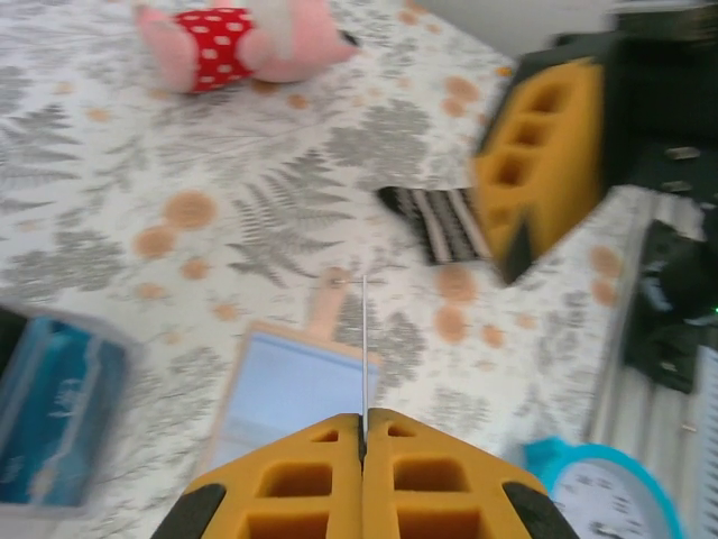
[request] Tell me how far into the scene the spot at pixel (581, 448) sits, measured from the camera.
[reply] The camera is 30.1 cm from the spot at pixel (581, 448).
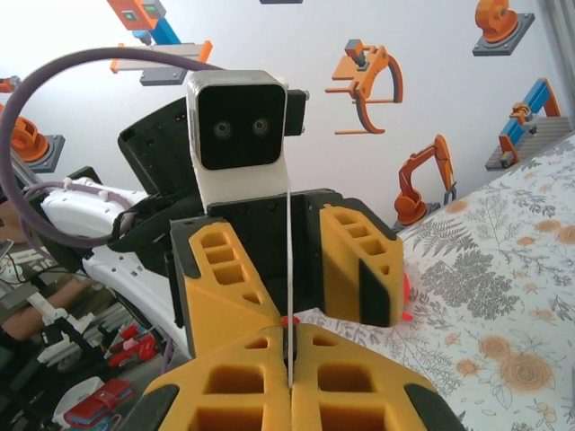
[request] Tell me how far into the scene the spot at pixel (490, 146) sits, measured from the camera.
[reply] The camera is 74.8 cm from the spot at pixel (490, 146).
